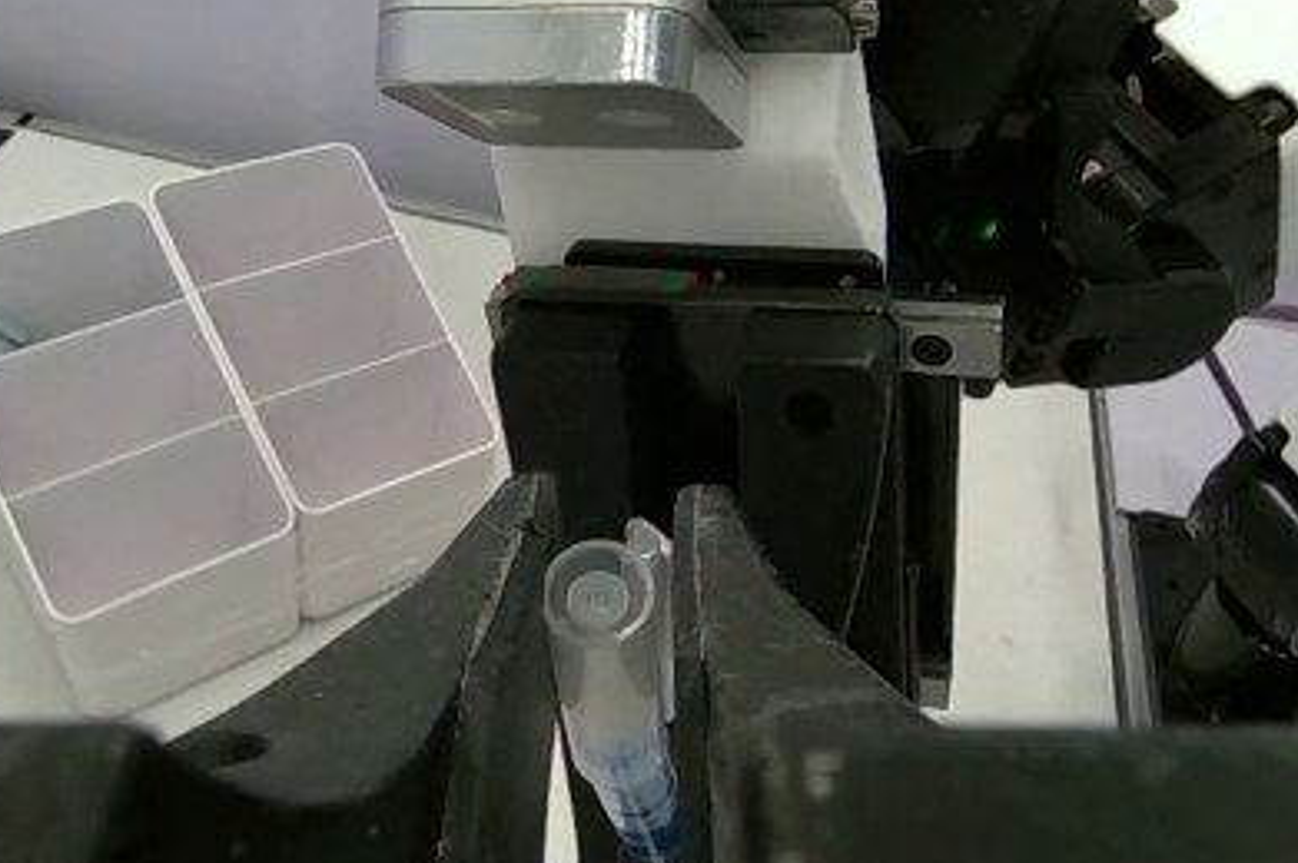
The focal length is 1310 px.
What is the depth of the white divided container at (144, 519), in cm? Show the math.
Real size: about 19.4 cm
Opposite edges: (11, 233), (215, 669)
Apparent size = sqrt((215 - 11)^2 + (669 - 233)^2) = 481 px
Depth = focal length * real size / apparent size = 1310 * 19.4 / 481 = 52.8 cm
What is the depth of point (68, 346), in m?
0.508
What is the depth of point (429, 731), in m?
0.078
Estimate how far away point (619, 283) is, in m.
0.194
